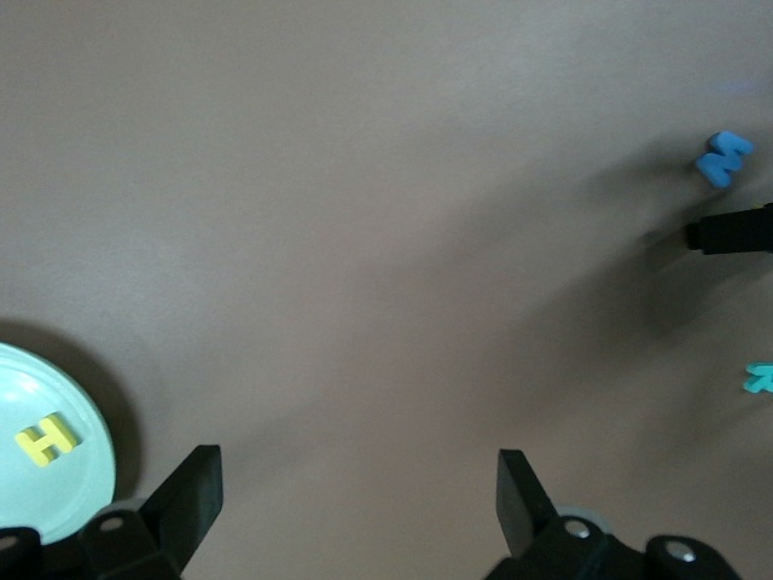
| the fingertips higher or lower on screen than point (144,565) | higher |
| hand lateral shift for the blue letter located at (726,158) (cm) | 27.6 right |
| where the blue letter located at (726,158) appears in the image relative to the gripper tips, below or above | above |
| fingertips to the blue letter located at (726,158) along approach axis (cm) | 21.7 |
